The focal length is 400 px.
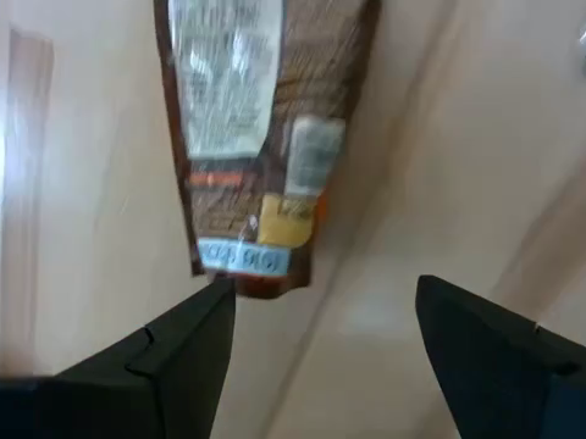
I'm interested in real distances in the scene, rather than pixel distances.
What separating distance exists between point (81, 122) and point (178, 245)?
0.068 meters

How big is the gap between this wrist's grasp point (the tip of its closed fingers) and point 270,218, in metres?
0.030

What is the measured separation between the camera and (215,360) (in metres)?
0.088

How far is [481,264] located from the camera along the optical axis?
0.470 ft

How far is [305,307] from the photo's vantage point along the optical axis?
16.8 centimetres

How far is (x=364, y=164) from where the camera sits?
0.144 m

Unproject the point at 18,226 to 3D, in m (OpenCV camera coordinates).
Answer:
(-0.140, 0.003, 0.200)

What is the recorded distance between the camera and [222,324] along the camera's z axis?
0.303 feet

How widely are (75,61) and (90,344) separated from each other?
0.144 m

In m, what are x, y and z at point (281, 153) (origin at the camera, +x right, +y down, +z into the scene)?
(-0.004, -0.021, 0.123)

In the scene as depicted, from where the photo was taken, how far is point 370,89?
0.136 m

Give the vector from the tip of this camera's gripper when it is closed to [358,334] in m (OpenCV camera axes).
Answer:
(0.018, 0.028, 0.056)

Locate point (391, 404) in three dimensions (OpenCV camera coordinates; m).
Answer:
(0.043, 0.081, 0.171)

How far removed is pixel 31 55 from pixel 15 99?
2.2 centimetres

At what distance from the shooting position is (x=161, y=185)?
169 millimetres

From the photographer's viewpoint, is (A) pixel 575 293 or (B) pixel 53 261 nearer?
(A) pixel 575 293

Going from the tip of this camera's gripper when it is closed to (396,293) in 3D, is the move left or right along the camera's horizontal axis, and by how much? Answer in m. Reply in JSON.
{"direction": "right", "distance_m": 0.031}

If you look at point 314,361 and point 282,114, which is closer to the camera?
point 282,114

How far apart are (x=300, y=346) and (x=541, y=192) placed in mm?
112

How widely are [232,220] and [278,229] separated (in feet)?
0.051

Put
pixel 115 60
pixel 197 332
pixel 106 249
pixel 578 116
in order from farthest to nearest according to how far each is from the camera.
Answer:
pixel 106 249 → pixel 115 60 → pixel 578 116 → pixel 197 332

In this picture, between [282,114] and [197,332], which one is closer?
[197,332]

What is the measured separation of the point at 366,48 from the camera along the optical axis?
0.130 m

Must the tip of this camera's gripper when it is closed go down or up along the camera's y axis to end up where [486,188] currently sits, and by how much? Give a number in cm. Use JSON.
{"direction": "up", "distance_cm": 3.1}

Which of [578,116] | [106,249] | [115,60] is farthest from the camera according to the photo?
[106,249]

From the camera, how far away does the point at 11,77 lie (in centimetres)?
17.4

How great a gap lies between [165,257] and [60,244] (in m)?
0.060
